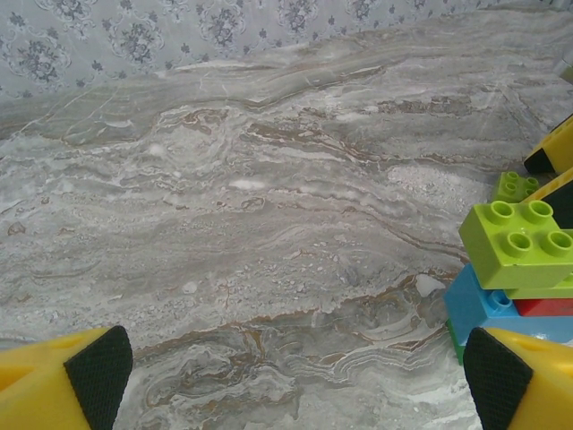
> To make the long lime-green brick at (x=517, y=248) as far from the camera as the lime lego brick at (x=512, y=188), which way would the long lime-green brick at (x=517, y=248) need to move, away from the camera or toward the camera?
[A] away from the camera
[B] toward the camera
[A] away from the camera
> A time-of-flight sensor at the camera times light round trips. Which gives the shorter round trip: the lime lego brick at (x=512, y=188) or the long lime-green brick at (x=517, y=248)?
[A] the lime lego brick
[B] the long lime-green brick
[B] the long lime-green brick
